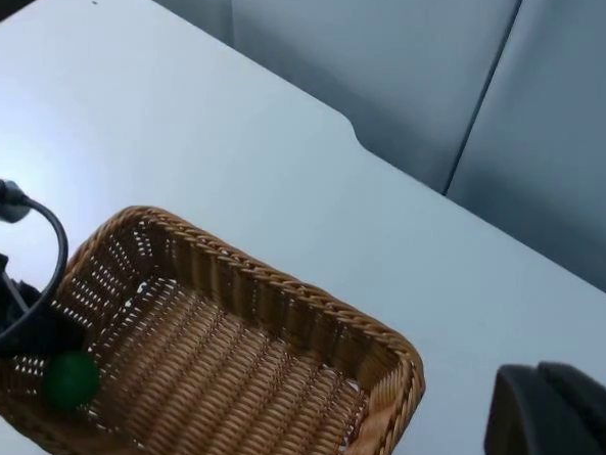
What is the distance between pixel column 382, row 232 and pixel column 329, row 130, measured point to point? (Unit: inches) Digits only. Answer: 6.6
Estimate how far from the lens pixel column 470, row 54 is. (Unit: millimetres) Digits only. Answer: 687
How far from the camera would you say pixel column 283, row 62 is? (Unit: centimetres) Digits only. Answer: 92.5
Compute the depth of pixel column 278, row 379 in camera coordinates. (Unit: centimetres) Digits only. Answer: 60.1
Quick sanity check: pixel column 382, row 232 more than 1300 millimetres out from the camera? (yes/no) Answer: no
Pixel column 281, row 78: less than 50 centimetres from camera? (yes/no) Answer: no
